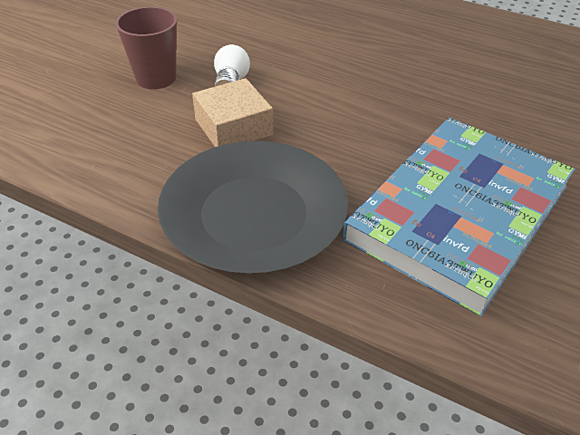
Question: With the gripper opened to 27 cm, will the book seen at 459,212 fit between the fingers?
Answer: Yes.

Question: Measure the width of the bulb seen at 230,64 from the image. I need it in cm. Just the number.
Answer: 4.1

Question: Check the length of the cup seen at 152,48. I need it in cm. Just the number.
Answer: 9.4

